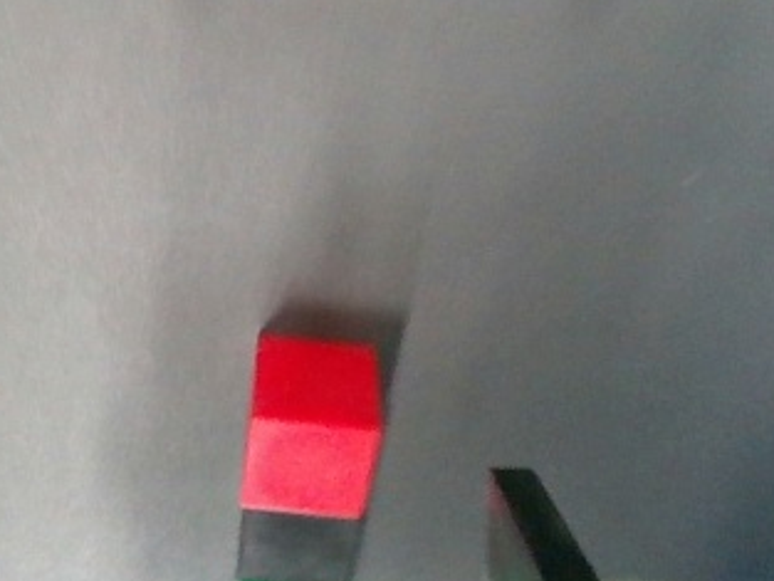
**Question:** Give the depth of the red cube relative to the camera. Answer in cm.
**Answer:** 23.6cm

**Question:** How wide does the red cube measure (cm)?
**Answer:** 3.2cm

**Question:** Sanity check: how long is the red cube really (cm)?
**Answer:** 4.6cm

